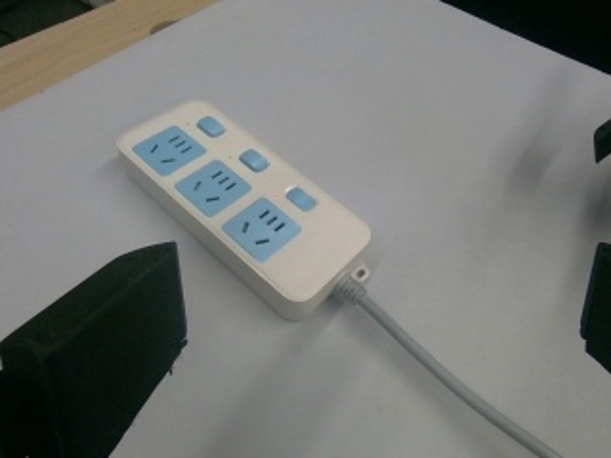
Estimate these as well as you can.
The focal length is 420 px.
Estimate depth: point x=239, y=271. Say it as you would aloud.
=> twenty-five centimetres
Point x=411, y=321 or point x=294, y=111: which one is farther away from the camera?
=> point x=294, y=111
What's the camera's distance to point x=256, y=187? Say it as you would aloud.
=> twenty-six centimetres
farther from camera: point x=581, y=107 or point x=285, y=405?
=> point x=581, y=107
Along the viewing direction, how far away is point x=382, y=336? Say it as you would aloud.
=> twenty-four centimetres
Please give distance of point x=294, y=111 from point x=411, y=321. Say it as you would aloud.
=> twenty centimetres
